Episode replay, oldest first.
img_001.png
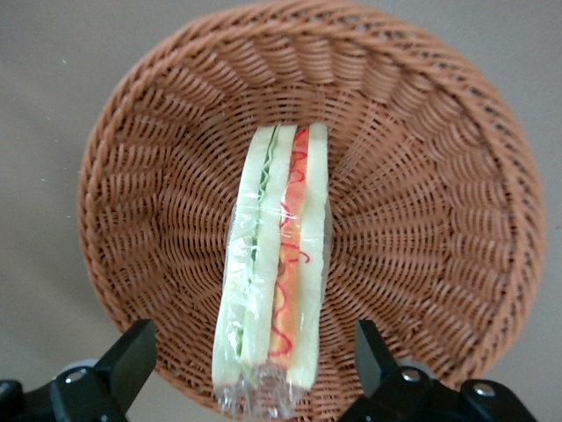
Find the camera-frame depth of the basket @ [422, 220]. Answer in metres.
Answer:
0.238
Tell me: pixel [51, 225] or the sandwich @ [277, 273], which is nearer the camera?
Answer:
sandwich @ [277, 273]
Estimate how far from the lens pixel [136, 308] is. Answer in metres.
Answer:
0.261
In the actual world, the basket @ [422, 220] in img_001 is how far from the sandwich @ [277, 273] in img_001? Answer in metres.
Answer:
0.126
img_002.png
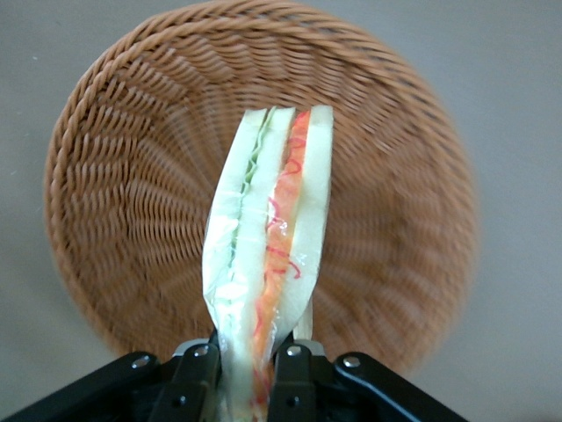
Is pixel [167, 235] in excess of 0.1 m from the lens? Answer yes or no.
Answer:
yes
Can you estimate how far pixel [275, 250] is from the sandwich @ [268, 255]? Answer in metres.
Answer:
0.003
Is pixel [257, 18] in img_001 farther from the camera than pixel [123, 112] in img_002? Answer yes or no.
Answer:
no
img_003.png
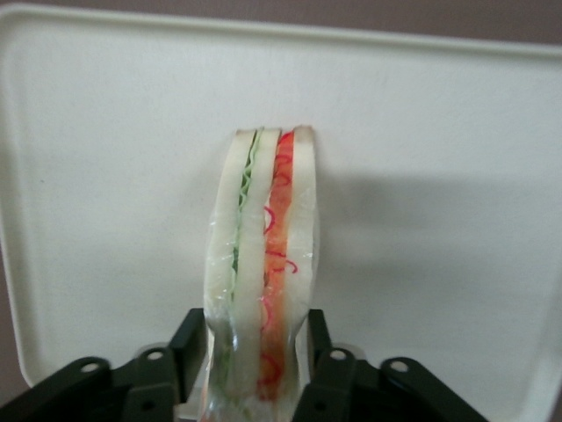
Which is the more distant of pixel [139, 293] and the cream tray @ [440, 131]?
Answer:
pixel [139, 293]
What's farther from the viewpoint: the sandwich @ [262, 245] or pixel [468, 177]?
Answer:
pixel [468, 177]
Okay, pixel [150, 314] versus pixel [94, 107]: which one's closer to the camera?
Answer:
pixel [94, 107]
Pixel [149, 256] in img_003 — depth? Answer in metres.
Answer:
0.229
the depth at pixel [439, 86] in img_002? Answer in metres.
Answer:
0.240
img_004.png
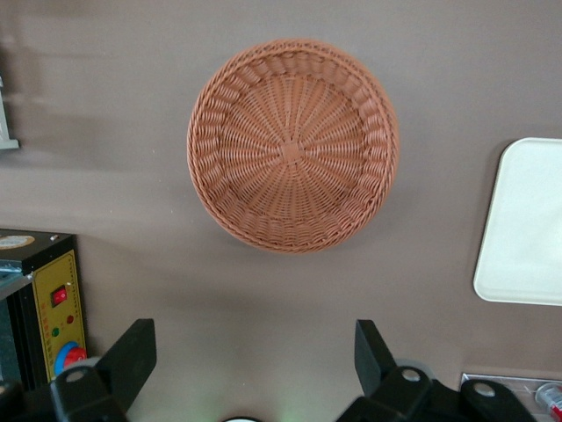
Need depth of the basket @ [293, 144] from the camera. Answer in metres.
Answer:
0.508
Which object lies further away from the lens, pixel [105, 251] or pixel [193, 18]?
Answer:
pixel [105, 251]
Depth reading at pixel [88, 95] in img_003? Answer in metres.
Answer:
0.203
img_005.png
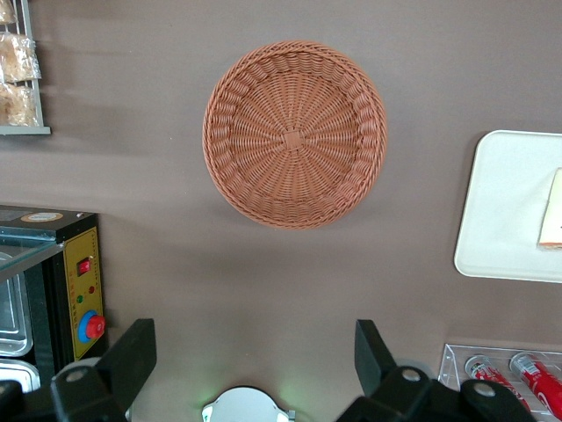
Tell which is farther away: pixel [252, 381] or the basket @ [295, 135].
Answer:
pixel [252, 381]
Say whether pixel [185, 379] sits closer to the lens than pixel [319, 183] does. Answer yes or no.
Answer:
no
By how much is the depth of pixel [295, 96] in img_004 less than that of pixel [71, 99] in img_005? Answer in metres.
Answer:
0.107
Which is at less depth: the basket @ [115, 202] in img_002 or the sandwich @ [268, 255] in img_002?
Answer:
sandwich
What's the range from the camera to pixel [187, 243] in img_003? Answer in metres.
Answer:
0.226
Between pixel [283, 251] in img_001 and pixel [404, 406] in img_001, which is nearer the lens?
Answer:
pixel [404, 406] in img_001
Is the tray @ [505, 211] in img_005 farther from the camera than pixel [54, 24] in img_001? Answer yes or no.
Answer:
yes
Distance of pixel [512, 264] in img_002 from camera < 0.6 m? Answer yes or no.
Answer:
yes
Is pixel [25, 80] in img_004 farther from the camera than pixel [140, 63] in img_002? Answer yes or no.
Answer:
yes
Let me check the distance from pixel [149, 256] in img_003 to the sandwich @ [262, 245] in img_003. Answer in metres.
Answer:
0.114
